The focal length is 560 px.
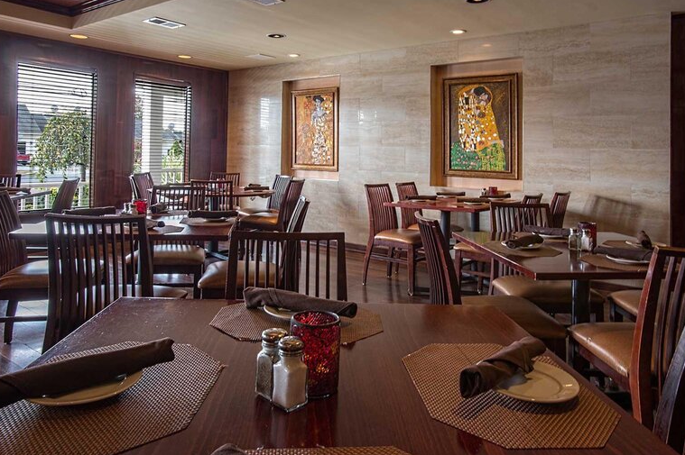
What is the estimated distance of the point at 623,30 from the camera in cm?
520

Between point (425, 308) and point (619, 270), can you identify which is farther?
point (619, 270)

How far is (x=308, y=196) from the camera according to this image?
7.88m

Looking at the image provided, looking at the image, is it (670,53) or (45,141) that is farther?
(45,141)

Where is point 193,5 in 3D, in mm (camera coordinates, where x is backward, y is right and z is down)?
(-4987, -1322, -1972)

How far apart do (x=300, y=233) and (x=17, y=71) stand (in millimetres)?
5970

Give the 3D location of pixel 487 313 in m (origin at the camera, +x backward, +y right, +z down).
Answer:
(-1.60, 0.41, 0.25)

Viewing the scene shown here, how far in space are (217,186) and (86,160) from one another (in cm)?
167

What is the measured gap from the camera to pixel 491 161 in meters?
6.29

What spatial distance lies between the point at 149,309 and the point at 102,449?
0.77 meters

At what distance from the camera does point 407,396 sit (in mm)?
1038

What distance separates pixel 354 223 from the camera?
740 cm

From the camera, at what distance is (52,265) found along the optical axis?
2.46m

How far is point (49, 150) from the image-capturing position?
6.85 metres

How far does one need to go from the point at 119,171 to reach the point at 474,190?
15.2 feet

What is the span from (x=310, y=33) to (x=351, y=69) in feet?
4.23

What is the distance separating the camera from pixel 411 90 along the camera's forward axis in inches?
265

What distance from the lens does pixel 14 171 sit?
21.4ft

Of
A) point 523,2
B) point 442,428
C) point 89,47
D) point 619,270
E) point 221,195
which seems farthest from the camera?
point 89,47

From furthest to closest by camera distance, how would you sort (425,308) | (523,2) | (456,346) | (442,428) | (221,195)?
(221,195)
(523,2)
(425,308)
(456,346)
(442,428)

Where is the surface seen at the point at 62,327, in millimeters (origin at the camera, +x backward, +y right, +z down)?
(-2460, -1217, 436)

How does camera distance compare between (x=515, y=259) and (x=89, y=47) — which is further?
(x=89, y=47)

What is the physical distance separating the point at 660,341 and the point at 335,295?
10.2 ft
